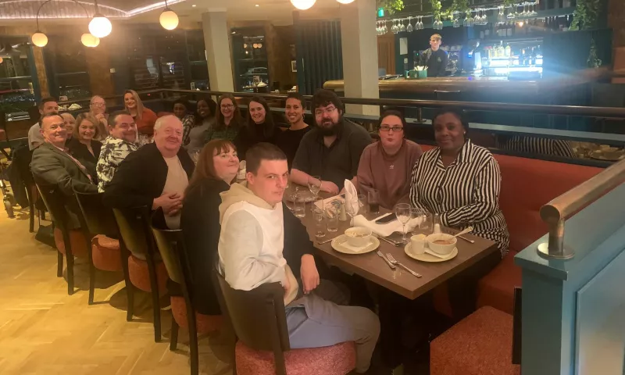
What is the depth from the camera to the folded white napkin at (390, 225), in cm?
247.5
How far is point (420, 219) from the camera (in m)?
2.361
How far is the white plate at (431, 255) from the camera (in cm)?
215.6
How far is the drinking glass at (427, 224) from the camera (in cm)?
240.4
